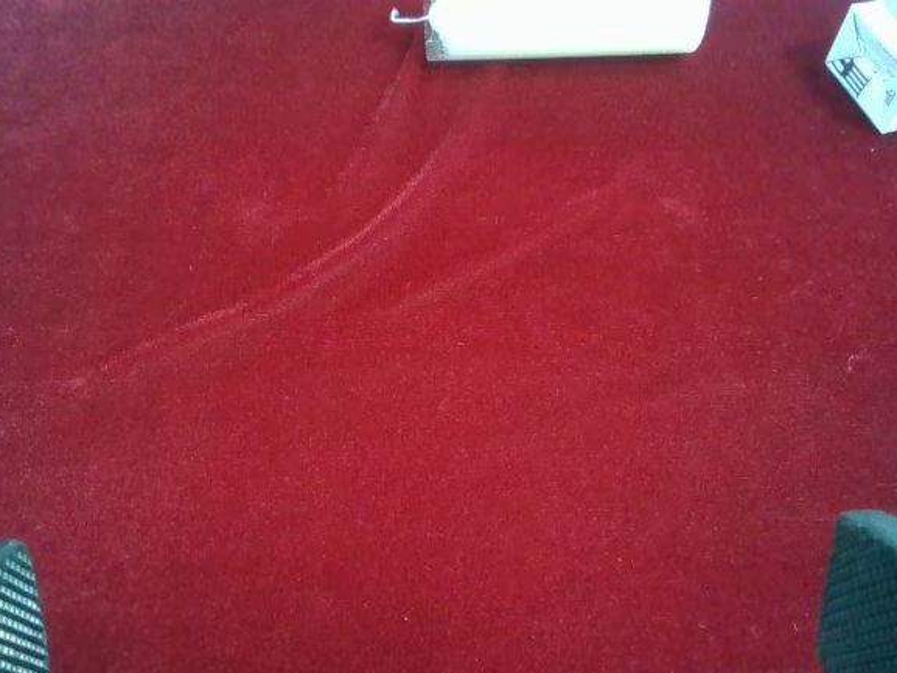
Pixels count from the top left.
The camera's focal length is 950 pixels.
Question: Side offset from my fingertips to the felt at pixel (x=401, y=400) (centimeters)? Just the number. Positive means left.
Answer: 0.1

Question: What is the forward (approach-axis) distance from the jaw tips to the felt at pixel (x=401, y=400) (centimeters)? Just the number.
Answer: 28.2

